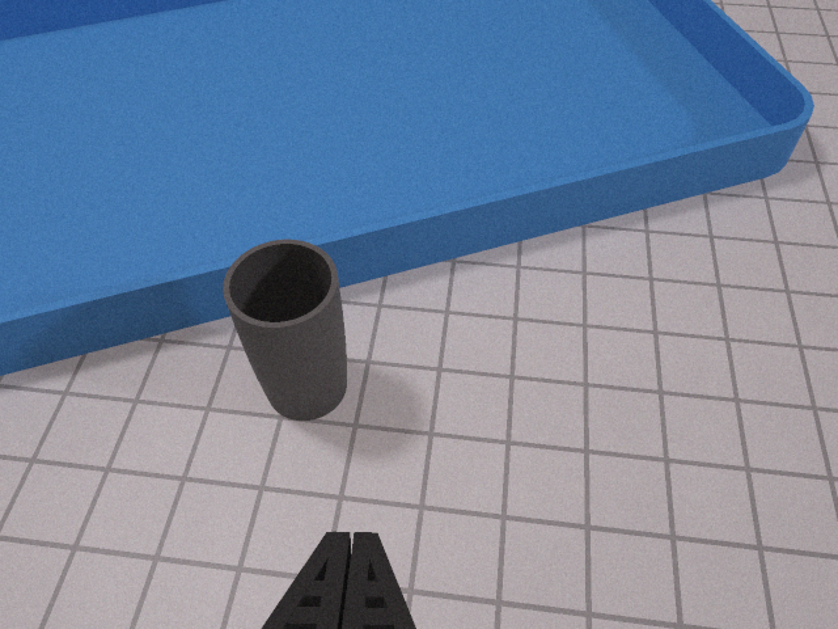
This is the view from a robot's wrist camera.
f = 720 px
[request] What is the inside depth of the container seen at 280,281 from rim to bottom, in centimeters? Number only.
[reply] 5.1
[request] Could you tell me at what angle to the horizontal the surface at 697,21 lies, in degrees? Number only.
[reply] 90
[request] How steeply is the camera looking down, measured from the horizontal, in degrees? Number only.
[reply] 53
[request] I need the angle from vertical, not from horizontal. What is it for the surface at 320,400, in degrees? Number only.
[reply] 4
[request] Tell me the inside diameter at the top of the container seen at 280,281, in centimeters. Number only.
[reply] 2.8
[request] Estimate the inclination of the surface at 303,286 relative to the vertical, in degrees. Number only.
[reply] 1
